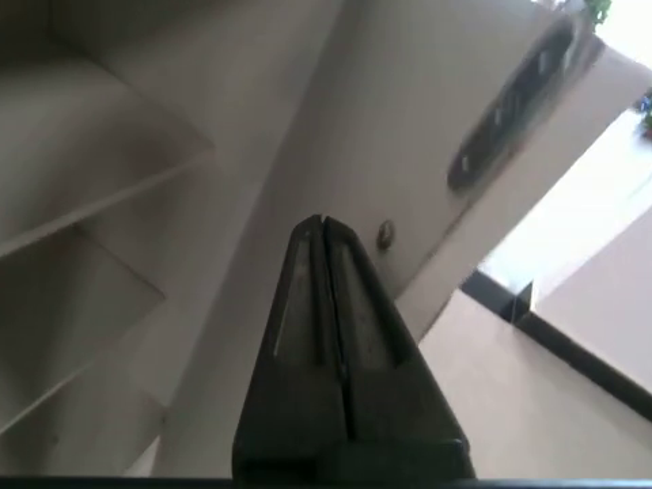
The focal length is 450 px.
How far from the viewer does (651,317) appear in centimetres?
110.3

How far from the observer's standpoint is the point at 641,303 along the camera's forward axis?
110.5 centimetres

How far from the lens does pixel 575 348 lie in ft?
4.001

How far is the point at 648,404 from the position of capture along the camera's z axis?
1.158 metres

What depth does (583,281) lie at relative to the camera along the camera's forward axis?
1.161 m

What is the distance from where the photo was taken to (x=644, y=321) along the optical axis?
111.4 centimetres

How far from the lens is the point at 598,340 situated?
1.182 metres

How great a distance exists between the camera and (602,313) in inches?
45.66

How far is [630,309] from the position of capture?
1120mm
